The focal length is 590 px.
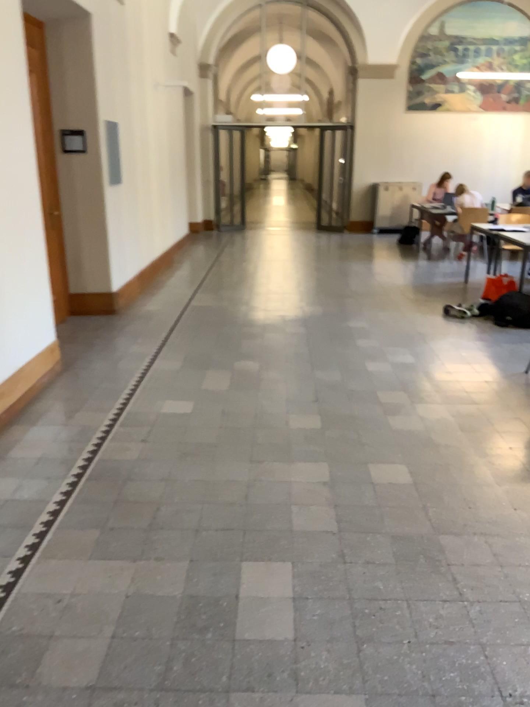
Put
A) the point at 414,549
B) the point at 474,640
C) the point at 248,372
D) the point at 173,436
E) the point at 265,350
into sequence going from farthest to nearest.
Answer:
the point at 265,350, the point at 248,372, the point at 173,436, the point at 414,549, the point at 474,640

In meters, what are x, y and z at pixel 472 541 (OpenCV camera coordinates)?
(0.86, 0.80, 2.44)

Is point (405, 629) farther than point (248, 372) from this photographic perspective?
No

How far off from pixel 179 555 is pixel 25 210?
252cm

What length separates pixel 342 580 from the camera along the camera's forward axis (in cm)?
220

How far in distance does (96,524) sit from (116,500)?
0.65 feet

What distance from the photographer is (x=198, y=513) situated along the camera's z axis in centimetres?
262

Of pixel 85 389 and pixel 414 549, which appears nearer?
pixel 414 549

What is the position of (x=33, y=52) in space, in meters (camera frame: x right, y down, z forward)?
(-1.67, -2.12, 4.28)

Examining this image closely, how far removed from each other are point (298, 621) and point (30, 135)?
10.9 feet

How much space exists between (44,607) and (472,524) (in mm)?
1732

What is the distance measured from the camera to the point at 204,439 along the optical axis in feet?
10.9

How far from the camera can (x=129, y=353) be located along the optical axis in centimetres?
468

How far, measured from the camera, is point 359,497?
276 centimetres

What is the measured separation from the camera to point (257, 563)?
7.54 feet

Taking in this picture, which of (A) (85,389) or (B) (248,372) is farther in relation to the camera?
(B) (248,372)

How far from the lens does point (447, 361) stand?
4562 millimetres

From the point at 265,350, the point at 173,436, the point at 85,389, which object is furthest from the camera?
the point at 265,350

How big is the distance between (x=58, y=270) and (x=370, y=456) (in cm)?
297

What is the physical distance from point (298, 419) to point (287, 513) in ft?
3.24

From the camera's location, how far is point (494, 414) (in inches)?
144

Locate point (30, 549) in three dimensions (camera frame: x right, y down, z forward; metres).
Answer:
(-0.93, 0.81, 2.35)

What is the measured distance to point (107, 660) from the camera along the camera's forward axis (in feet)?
6.09
